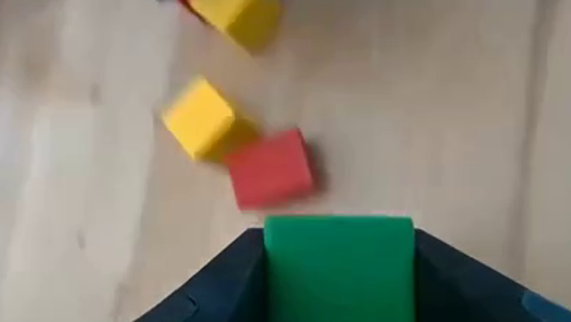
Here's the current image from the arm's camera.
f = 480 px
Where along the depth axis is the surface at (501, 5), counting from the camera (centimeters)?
21.8 cm.
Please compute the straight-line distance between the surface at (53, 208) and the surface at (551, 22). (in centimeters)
28.5 cm.
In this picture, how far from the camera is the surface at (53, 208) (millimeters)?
289 mm.
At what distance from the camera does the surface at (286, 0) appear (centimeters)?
25.9 cm.
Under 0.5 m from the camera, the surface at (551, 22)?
Yes.
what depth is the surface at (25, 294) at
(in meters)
0.284 m.
